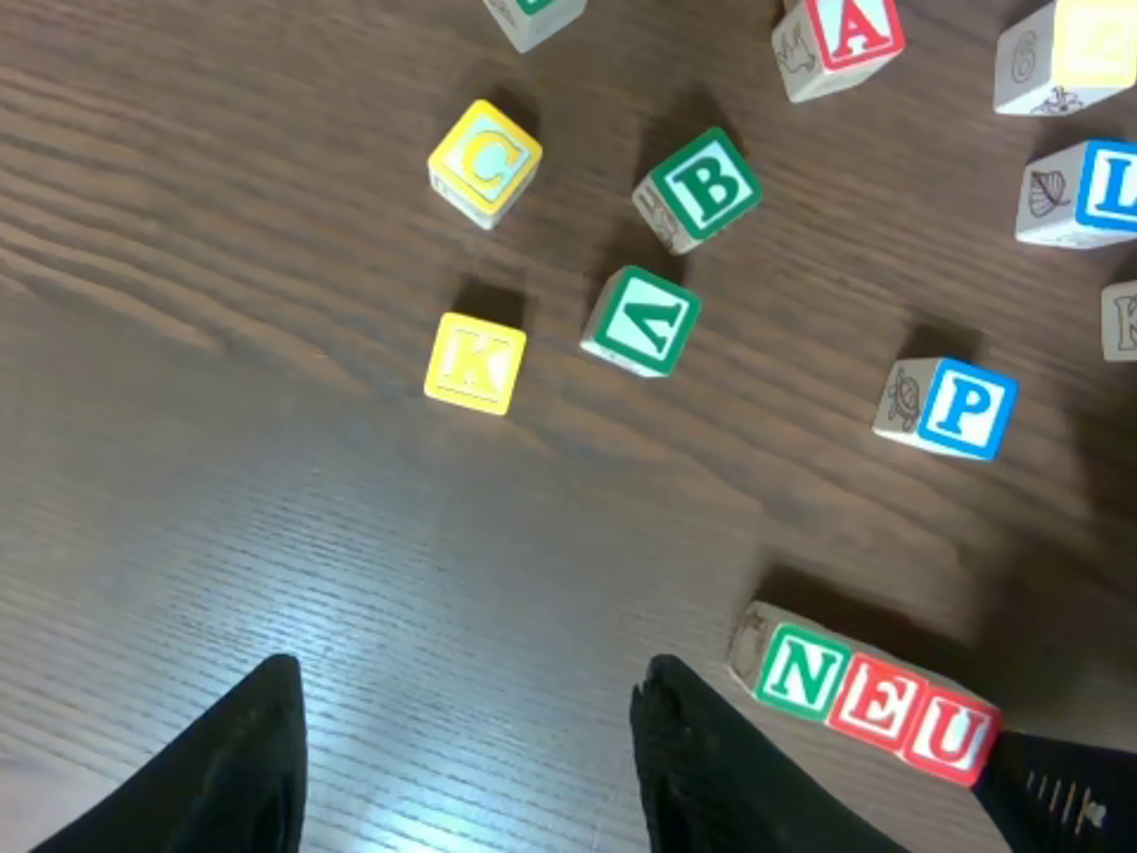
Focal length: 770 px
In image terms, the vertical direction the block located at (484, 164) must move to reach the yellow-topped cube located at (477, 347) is down.
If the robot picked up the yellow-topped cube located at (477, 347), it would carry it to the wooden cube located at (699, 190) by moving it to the right in the frame.
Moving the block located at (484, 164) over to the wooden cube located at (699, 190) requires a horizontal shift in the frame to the right.
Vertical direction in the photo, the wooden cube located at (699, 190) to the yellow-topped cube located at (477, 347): down.
